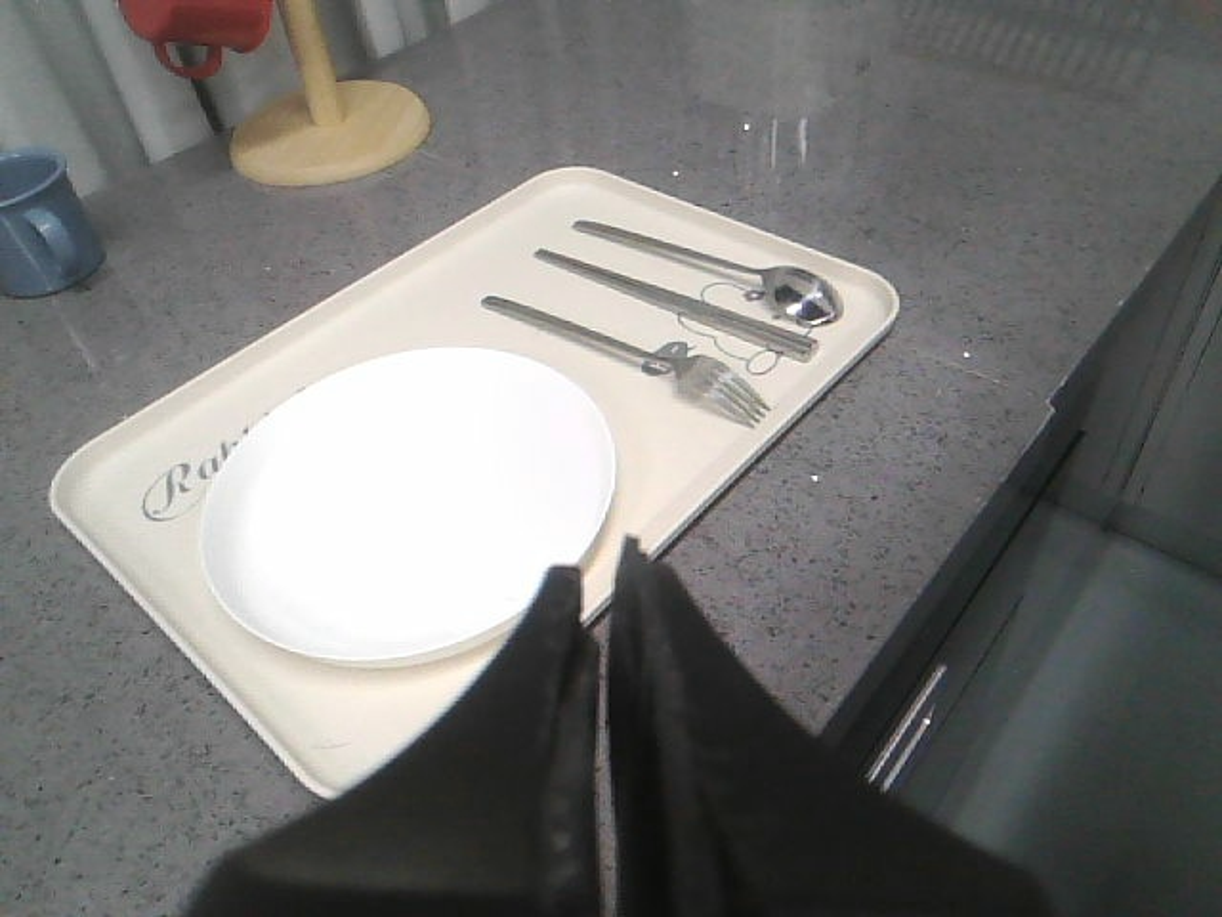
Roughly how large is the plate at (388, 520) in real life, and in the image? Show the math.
True size: about 18.1 cm
Edge pixels: (205, 506), (608, 506)
Apparent size = 608 - 205 = 403 px
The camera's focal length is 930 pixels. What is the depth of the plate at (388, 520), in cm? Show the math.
Distance from the camera = focal length * true size / apparent size = 930 * 18.1 / 403 = 41.8 cm
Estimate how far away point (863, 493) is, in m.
0.418
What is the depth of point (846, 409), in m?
0.456
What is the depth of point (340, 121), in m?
0.719
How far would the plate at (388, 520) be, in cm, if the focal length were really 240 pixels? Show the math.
Distance from the camera = focal length * true size / apparent size = 240 * 18.1 / 403 = 10.8 cm
